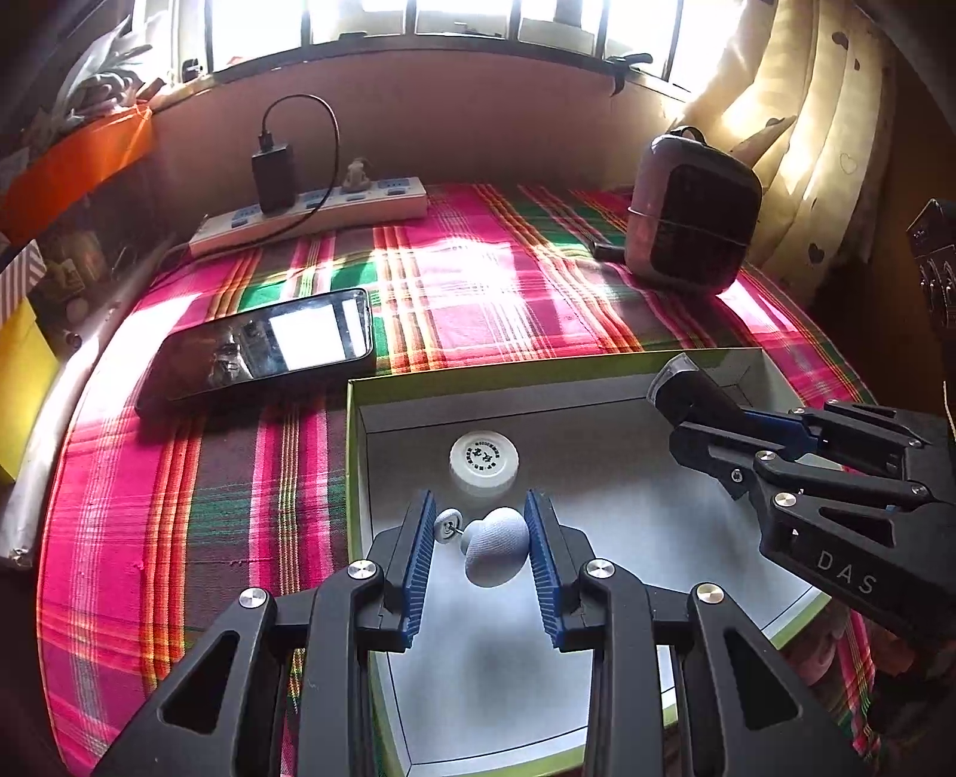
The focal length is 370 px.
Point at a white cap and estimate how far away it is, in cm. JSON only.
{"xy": [483, 459], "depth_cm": 14.1}
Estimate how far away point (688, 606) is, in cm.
6.4
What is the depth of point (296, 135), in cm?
34.1
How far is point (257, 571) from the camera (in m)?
0.121
